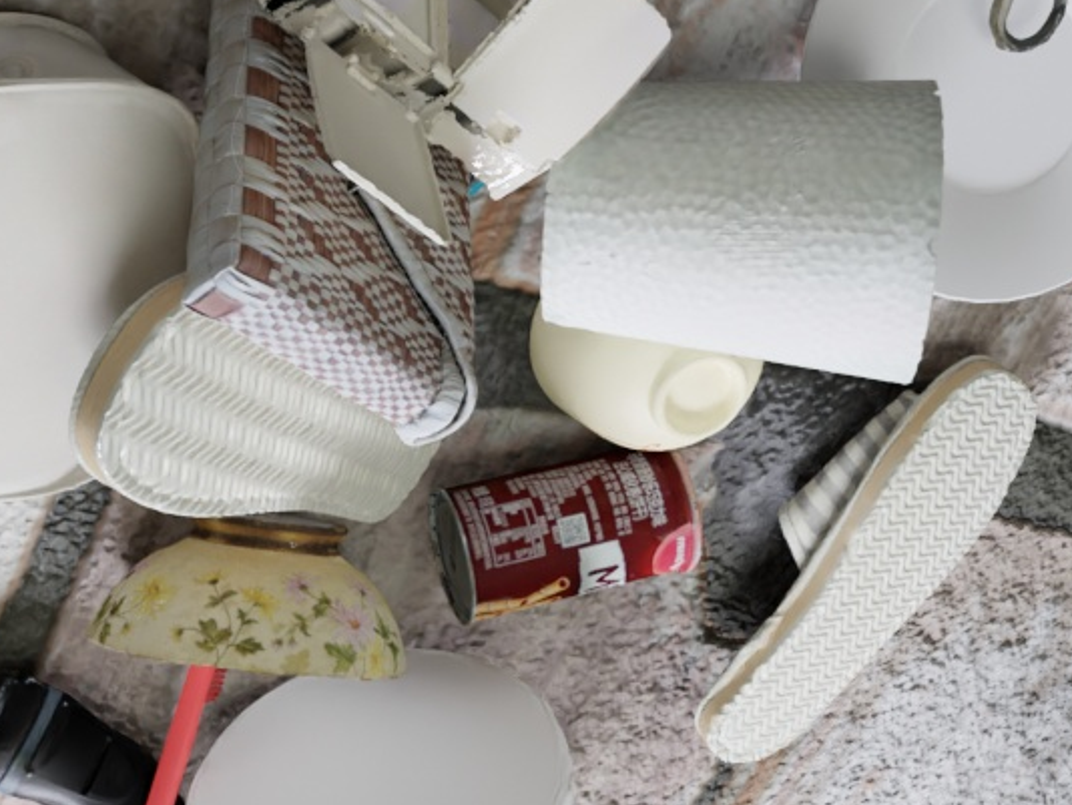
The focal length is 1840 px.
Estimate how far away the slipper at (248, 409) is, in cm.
76.9
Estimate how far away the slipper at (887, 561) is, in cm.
103.5
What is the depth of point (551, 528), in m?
0.88
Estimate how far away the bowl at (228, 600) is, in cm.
83.5
